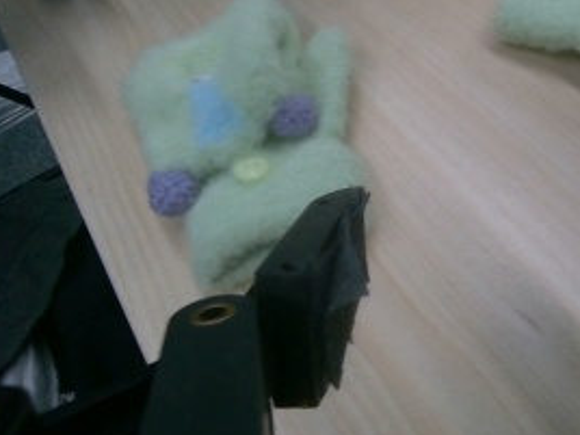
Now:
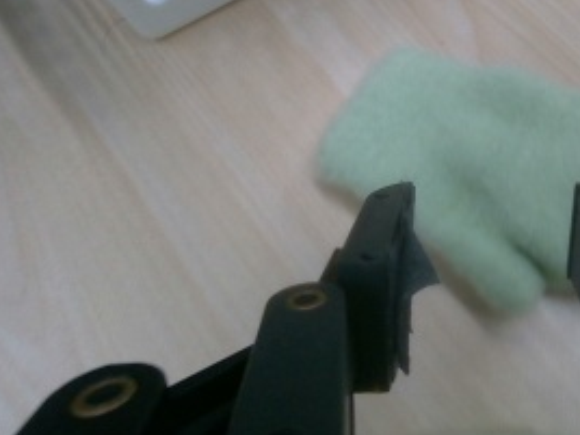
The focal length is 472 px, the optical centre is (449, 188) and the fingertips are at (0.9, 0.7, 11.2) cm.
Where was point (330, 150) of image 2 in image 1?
[507, 5]
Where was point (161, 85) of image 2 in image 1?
out of view
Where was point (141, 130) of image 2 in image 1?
[335, 27]
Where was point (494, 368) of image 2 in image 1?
out of view
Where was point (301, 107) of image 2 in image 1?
out of view
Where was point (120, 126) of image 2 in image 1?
[317, 26]
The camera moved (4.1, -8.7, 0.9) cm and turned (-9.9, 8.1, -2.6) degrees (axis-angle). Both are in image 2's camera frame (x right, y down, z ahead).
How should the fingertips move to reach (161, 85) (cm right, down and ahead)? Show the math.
Same point in image 1: out of view, so can't triangulate
Depth by eye ≈ 18.2 cm
Right of the camera = (x - centre x) · depth / focal length = (161 - 449) · 18.2 / 472 = -11.1 cm
Down from the camera = (y - centre y) · depth / focal length = (85 - 188) · 18.2 / 472 = -4.0 cm
From the fingertips = (right, down, depth) - fingertips = (-11.1, -4.0, 18.2) - (0.9, 0.7, 11.2) = (-12.0, -4.7, 7.0) cm
Would the fingertips close on that exact spot? no
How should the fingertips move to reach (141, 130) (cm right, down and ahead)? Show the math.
Same point in image 1: (335, 27)
Lens distortion: small
Without the rotation = (335, 27) rotated by (9.9, -8.1, 2.6) degrees = (259, -89)
Shift in y = -89 - 130 = -219 px
Pixels from centre = -89 - 188 = -277 px
Depth = (focal length · move down - pixels from centre · move ahead) / shift = (472 · (-8.7) - (-277) · 0.9) / (-219) = (-4106.4 - (-249.3)) / (-219) = -3857.1 / (-219) = 17.6 cm
Right of the camera = (x - centre x) · depth / focal length = (141 - 449) · 17.6 / 472 = -11.5 cm
Down from the camera = (y - centre y) · depth / focal length = (130 - 188) · 17.6 / 472 = -2.2 cm
From the fingertips = (right, down, depth) - fingertips = (-11.5, -2.2, 17.6) - (0.9, 0.7, 11.2) = (-12.4, -2.9, 6.4) cm
Would the fingertips close on that exact spot? no
